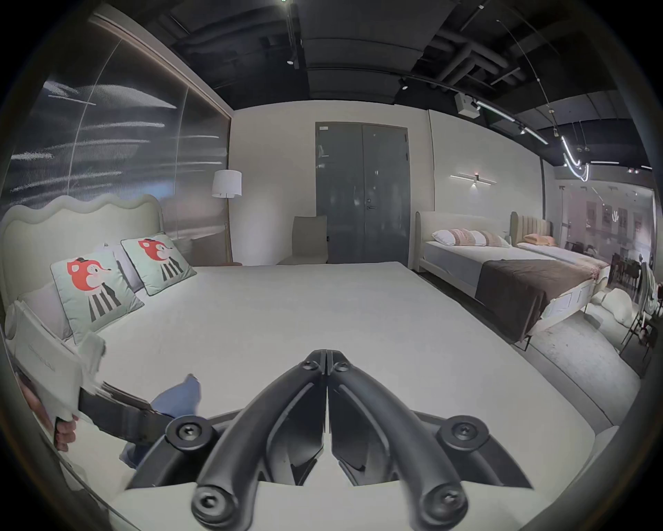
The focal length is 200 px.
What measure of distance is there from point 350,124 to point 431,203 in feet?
5.83

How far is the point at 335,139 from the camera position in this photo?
99.77 inches

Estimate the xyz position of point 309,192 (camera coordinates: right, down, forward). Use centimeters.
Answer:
(-32.3, -107.5, 271.8)

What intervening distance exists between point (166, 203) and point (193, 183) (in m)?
0.55

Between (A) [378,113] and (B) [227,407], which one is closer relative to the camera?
(B) [227,407]

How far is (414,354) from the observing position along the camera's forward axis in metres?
0.43

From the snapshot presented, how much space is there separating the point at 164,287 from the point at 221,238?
1857 mm

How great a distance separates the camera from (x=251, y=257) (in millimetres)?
2838

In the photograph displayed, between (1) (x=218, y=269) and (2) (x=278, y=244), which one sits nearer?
(1) (x=218, y=269)

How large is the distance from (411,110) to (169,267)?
12.407ft

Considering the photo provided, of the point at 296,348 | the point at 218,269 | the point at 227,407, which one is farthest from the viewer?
the point at 218,269

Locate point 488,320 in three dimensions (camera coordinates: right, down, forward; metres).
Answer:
(1.372, 0.474, 1.315)

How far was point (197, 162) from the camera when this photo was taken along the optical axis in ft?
5.88

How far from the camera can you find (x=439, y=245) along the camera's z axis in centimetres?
233.3

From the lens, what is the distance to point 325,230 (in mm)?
1998

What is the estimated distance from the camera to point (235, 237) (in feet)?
9.01

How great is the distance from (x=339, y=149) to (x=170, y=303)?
2815mm

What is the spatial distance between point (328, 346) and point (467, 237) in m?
2.77

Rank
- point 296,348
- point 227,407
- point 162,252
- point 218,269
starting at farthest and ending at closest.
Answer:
point 218,269, point 162,252, point 296,348, point 227,407

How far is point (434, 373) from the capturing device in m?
0.36

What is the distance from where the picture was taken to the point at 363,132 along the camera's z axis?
2515 mm

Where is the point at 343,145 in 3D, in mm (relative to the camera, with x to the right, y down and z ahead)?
(179, -1801, 2562)
